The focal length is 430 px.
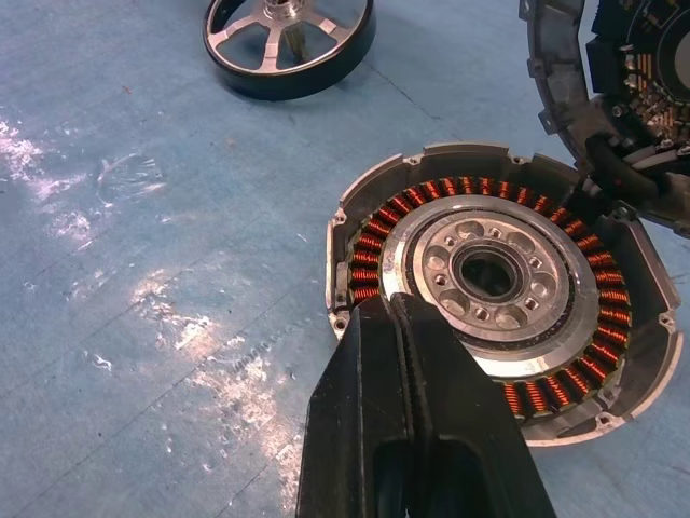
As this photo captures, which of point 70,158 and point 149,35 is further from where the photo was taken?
point 149,35

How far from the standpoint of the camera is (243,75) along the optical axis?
0.20 m

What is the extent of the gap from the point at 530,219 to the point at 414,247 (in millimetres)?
41

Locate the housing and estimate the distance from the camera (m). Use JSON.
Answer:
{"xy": [497, 281], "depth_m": 0.137}

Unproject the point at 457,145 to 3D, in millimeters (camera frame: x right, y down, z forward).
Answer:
(41, -40, 149)

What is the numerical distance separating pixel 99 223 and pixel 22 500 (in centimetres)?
9.4

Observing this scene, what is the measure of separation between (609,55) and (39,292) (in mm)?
195

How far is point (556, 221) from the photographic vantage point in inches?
5.57

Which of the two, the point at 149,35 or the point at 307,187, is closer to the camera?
the point at 307,187

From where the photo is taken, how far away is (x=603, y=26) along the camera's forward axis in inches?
4.39

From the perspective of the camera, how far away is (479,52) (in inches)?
9.44

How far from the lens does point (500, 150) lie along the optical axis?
149 millimetres

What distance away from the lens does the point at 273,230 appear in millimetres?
168

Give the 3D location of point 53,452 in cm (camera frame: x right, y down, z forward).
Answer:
(-8.4, 5.7, 12.1)

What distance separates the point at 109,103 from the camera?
199 mm

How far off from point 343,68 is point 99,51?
5.07 inches

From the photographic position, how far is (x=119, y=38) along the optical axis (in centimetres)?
22.5

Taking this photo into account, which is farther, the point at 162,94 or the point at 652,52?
the point at 162,94
